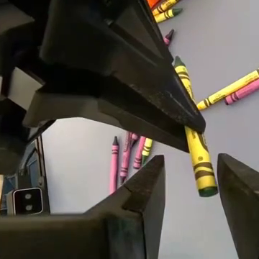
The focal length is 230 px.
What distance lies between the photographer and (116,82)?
11.3 cm

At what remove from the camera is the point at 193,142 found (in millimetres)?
105

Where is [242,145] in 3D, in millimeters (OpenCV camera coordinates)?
(111, 16, 216)

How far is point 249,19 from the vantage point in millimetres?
222

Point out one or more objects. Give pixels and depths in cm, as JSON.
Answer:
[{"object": "yellow crayon", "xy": [195, 155], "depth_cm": 10.1}]

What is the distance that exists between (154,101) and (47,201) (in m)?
0.386

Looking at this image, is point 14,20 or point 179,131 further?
point 179,131

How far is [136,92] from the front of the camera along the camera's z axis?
11.3cm

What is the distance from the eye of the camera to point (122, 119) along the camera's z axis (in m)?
0.113

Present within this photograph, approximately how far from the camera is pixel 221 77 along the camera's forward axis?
237 mm

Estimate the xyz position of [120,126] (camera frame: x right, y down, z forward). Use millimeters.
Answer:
(-4, -2, 117)

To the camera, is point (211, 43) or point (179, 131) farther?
point (211, 43)

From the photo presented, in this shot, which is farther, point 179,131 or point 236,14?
point 236,14

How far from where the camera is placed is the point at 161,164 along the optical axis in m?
0.093

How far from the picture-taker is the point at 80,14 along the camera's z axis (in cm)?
7.7

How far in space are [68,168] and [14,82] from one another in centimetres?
30.8

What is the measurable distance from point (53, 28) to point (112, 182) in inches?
10.43

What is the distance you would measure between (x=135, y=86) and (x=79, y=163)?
1.004ft
